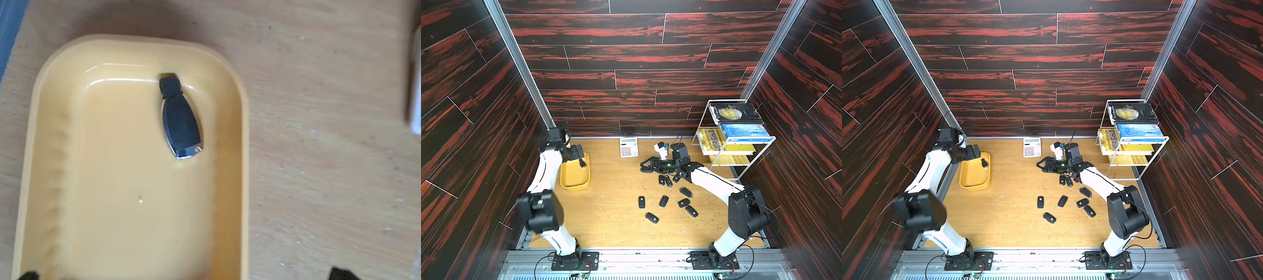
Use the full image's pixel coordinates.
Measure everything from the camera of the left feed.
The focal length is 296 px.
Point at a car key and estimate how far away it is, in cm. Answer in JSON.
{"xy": [178, 117], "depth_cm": 28.0}
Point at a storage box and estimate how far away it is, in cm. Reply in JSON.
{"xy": [136, 235], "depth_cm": 27.4}
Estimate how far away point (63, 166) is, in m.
0.269
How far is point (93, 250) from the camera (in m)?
0.267
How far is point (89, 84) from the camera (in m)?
0.284
